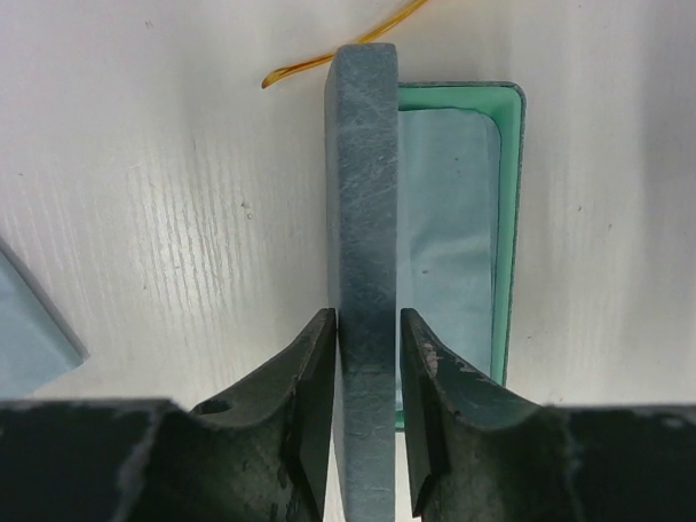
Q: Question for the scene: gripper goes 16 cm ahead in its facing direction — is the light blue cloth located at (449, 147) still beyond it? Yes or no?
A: no
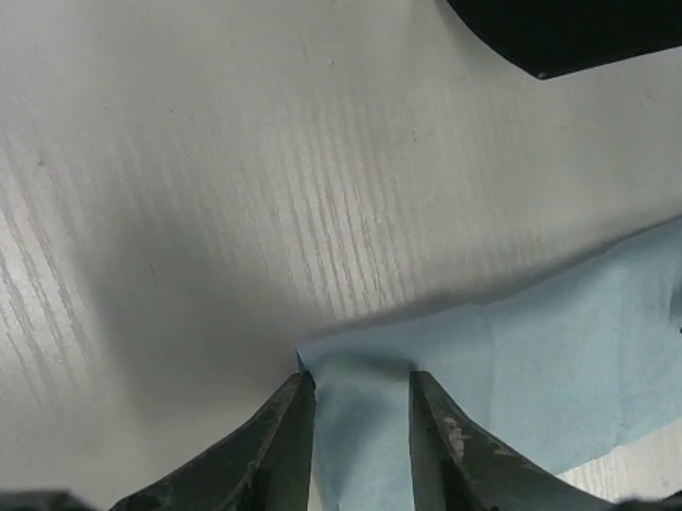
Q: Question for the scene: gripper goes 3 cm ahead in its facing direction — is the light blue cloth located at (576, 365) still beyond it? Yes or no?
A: no
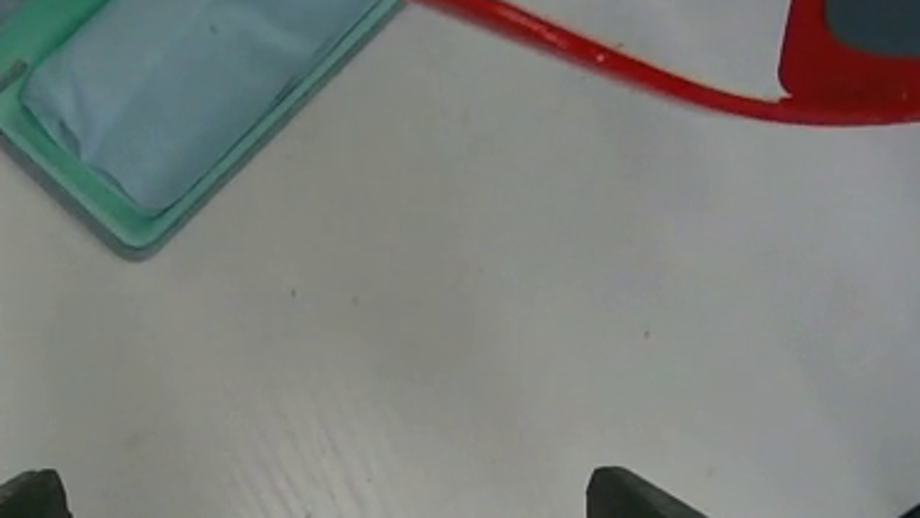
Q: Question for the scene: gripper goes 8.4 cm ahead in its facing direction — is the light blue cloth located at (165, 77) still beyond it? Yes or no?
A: yes
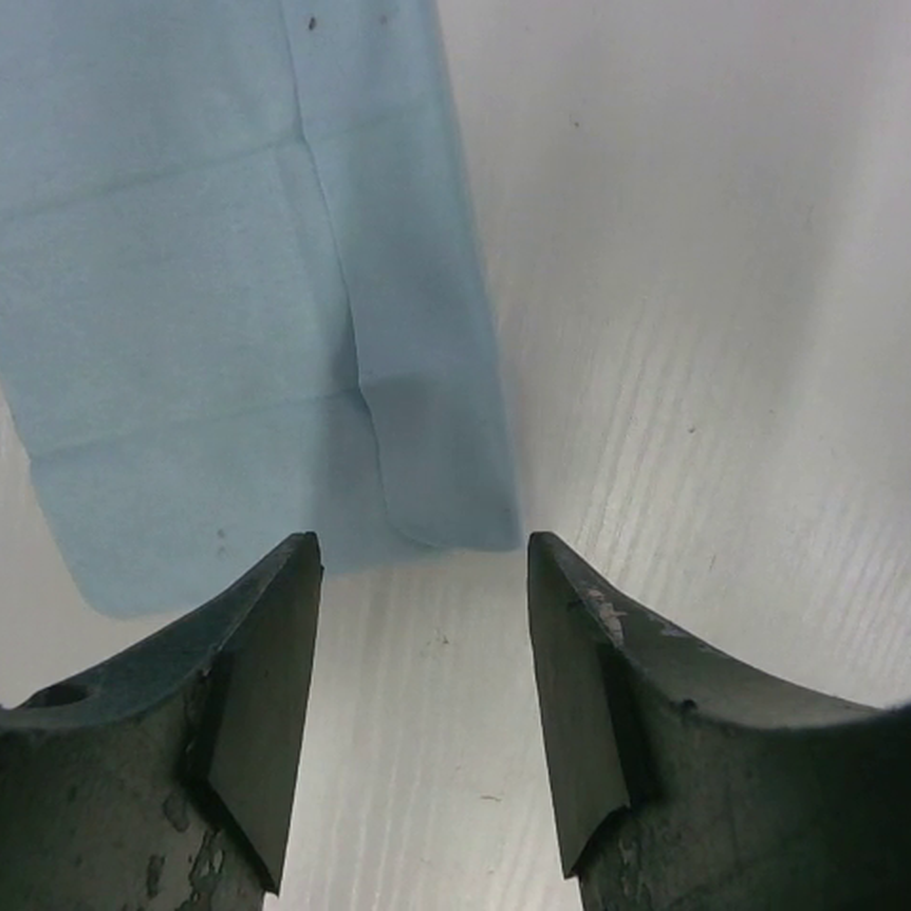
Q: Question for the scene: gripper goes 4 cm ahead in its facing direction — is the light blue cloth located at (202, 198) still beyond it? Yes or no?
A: yes
